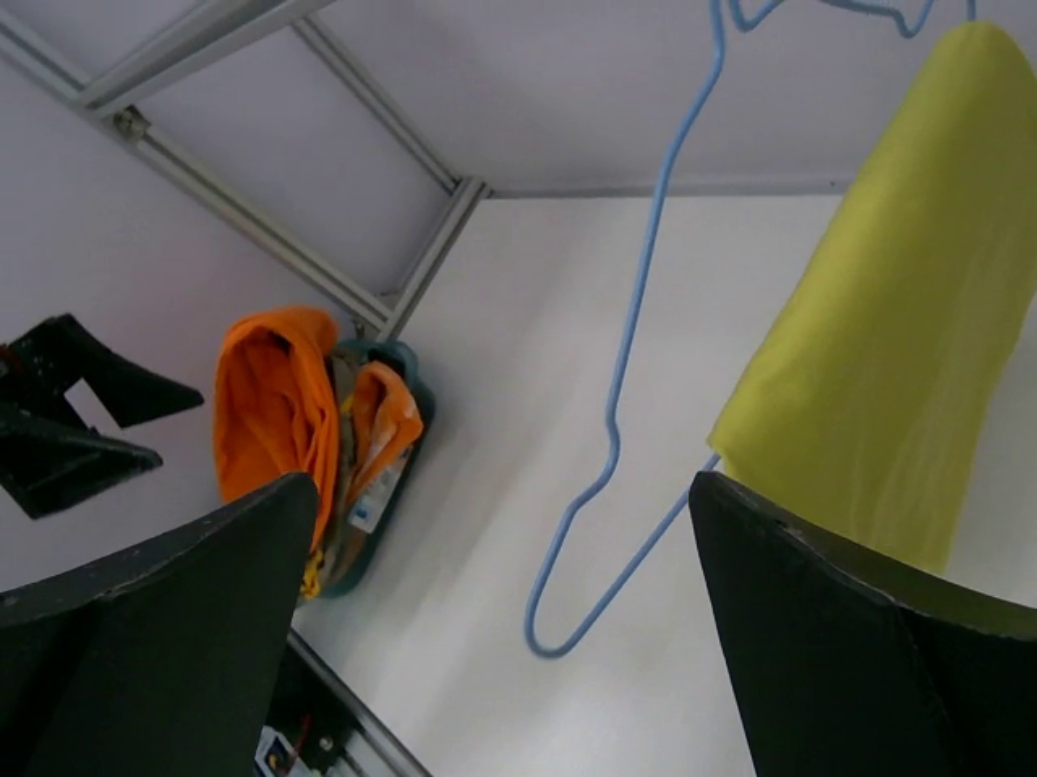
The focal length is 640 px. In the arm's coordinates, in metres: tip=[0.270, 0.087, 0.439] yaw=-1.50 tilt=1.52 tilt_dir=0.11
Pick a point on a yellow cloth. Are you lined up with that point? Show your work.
Yellow cloth: at (851, 420)
Where the gripper would land if lowered straight down: (837, 729)
Error right in the image ≈ 0.075 m
Error up in the image ≈ 0.090 m
Image right, in the arm's axes = (cos(yaw), sin(yaw)) = (cos(-1.50), sin(-1.50)) = (0.071, -0.997)
Image up, in the arm's axes = (-sin(yaw), cos(yaw)) = (0.997, 0.071)
Move = error right · image right + error up · image up = 0.075 · (0.071, -0.997) + 0.090 · (0.997, 0.071) = (0.095, -0.068) m
Goal = tip + move = (0.270, 0.087) + (0.095, -0.068) = (0.365, 0.019) m
Distance to move = √(0.095² + (-0.068)²) = 0.117 m
Lined up (within 0.02 m)? 0.117 ≥ 0.02, so no
